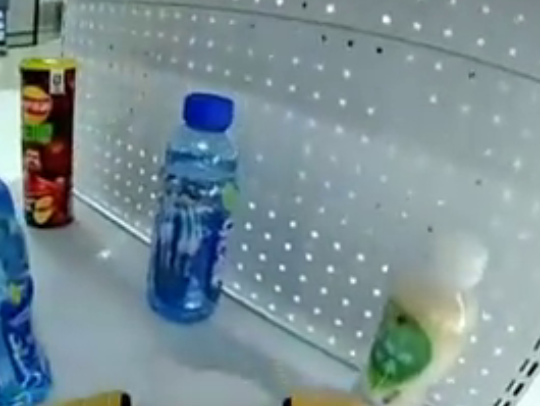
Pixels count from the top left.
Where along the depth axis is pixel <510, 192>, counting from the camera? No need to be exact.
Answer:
about 0.28m
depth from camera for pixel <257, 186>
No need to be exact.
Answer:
about 0.42m
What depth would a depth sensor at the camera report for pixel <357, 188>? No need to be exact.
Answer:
about 0.36m
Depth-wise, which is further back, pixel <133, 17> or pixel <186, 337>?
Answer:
pixel <133, 17>
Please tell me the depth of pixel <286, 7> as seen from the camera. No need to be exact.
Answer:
about 0.35m
